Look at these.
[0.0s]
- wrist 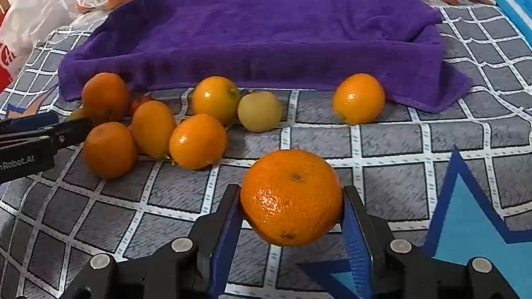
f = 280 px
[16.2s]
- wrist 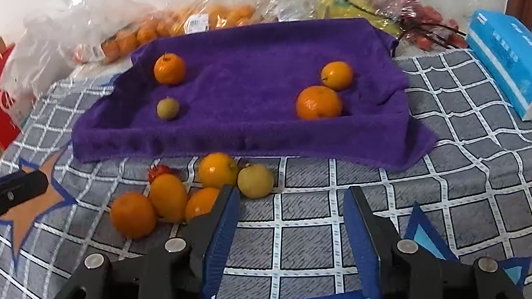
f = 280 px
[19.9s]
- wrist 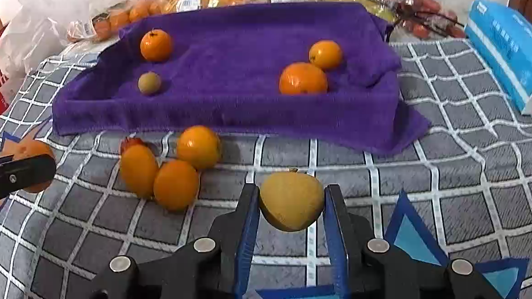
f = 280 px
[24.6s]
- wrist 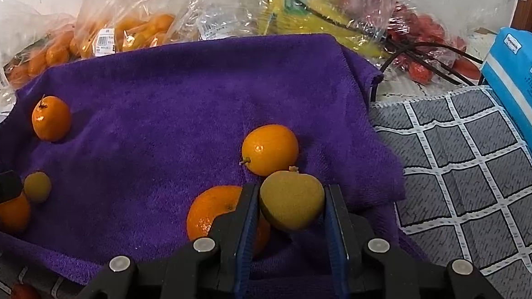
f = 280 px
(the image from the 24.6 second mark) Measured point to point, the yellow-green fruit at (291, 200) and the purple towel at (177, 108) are 6 in apart.
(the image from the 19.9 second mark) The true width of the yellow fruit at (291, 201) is 1 in.
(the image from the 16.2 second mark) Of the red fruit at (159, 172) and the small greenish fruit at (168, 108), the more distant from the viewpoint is the small greenish fruit.
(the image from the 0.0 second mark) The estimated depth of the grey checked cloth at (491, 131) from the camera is 6 in.
